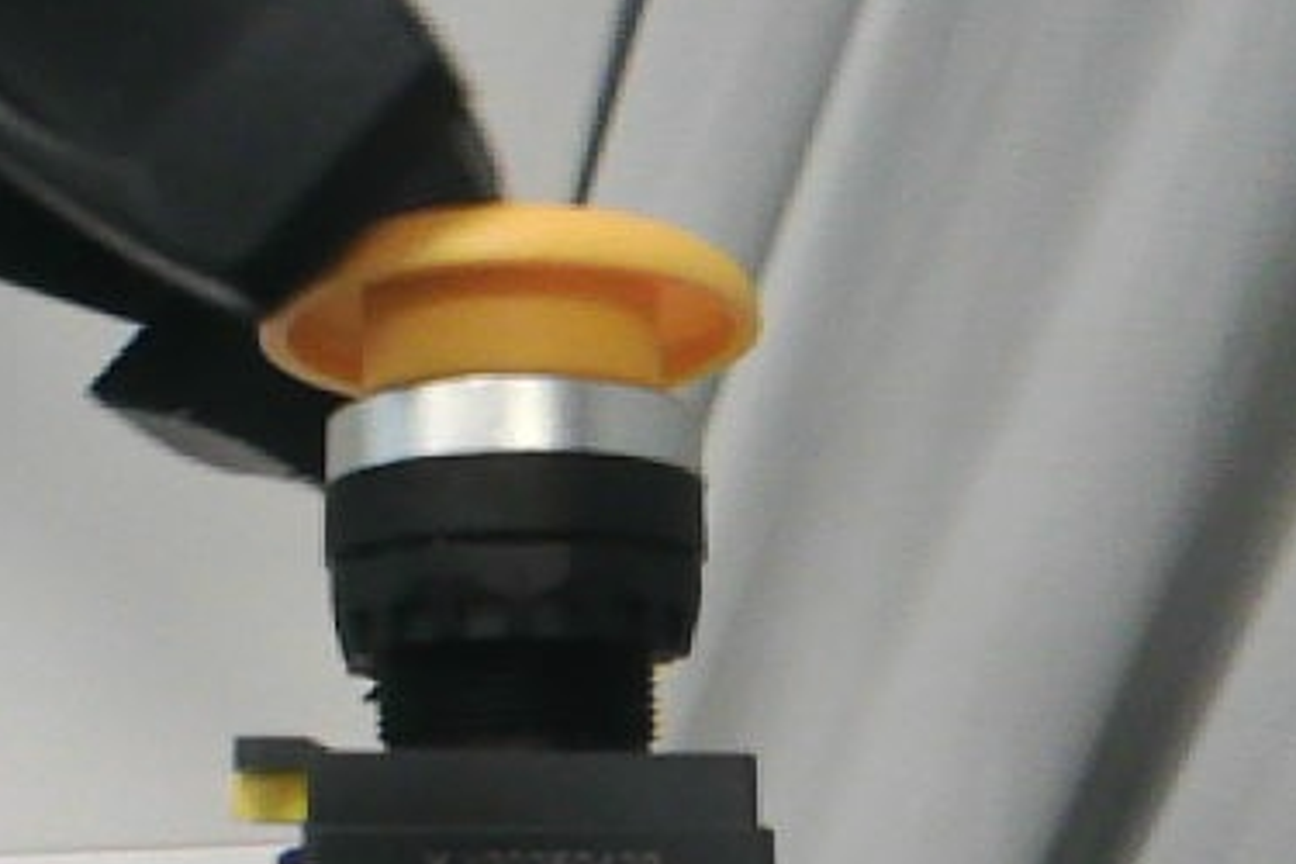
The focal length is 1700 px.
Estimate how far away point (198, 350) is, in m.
0.185
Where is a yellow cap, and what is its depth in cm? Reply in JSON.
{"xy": [478, 288], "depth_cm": 12.4}
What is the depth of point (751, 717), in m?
0.754
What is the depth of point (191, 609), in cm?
87.9
